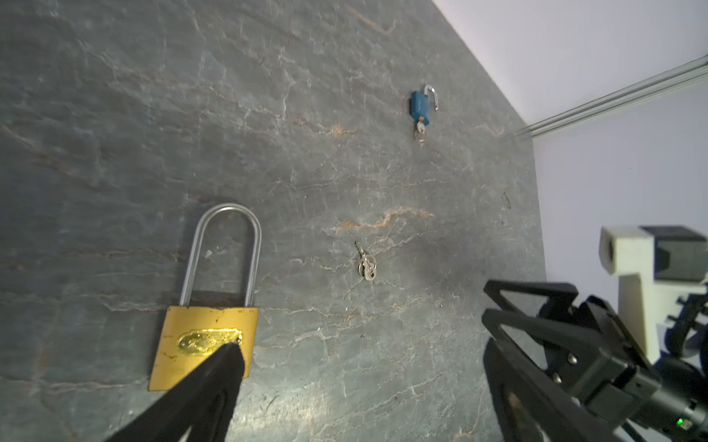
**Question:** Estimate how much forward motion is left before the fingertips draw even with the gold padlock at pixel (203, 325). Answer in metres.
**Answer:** 0.055

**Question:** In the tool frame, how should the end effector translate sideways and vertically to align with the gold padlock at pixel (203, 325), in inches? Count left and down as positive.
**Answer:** 3.9, 1.7

